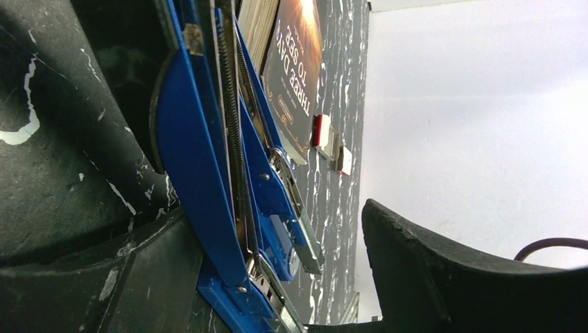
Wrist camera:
The dark book located at (290,73) lies roughly 13 centimetres from the fingertips.
